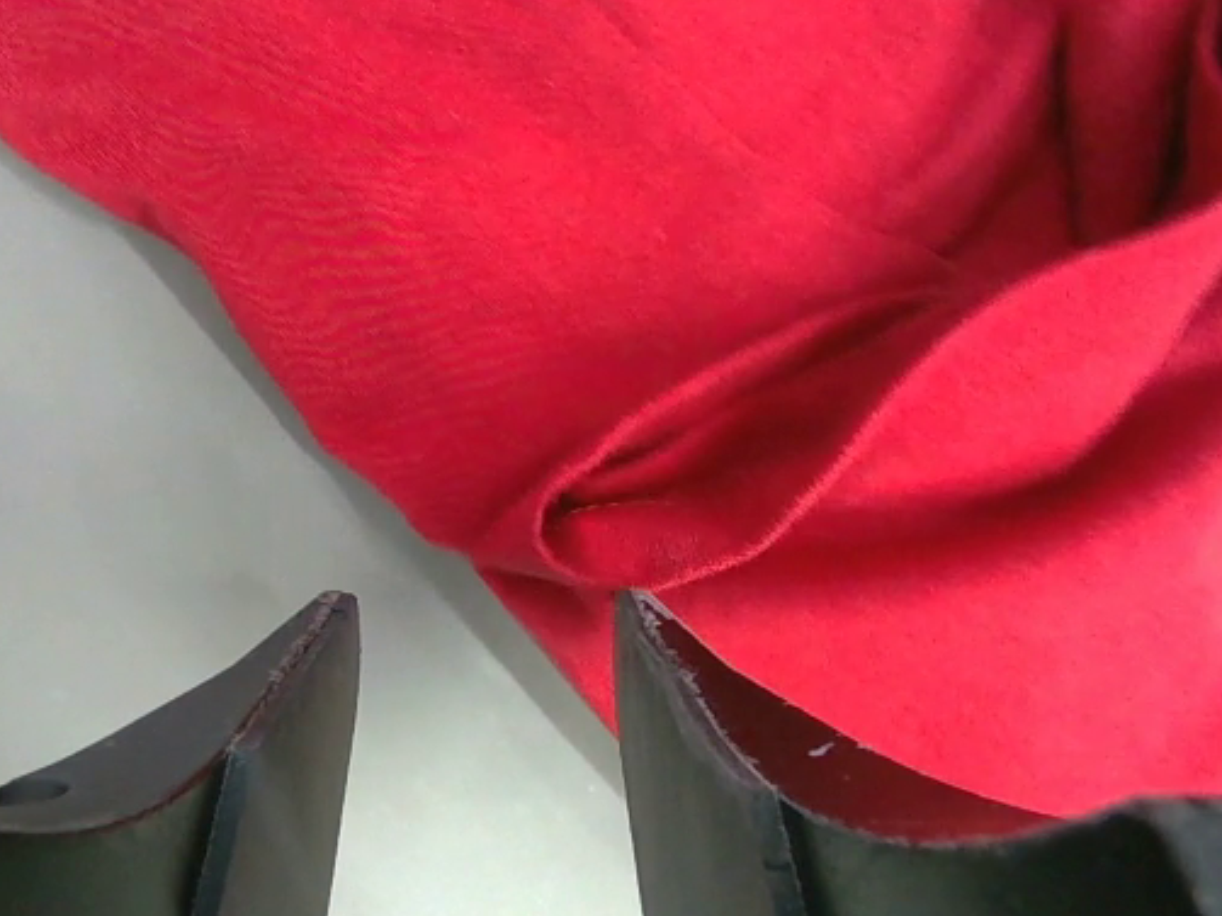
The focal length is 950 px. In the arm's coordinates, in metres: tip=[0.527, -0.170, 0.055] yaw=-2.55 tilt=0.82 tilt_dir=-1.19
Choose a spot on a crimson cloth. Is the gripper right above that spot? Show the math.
Crimson cloth: at (759, 268)
Going straight down, the gripper lands at: (450, 585)
Gap right in the image ≈ 0.051 m
Gap up in the image ≈ 0.056 m
Image right, in the arm's axes = (cos(yaw), sin(yaw)) = (cos(-2.55), sin(-2.55)) = (-0.830, -0.558)
Image up, in the arm's axes = (-sin(yaw), cos(yaw)) = (0.558, -0.830)
Move = gap right · image right + gap up · image up = 0.051 · (-0.830, -0.558) + 0.056 · (0.558, -0.830) = (-0.011, -0.075) m
New position = tip + move = (0.527, -0.170) + (-0.011, -0.075) = (0.516, -0.245) m
Length of the move = √((-0.011)² + (-0.075)²) = 0.076 m
Lined up (within 0.02 m)? 0.076 ≥ 0.02, so no
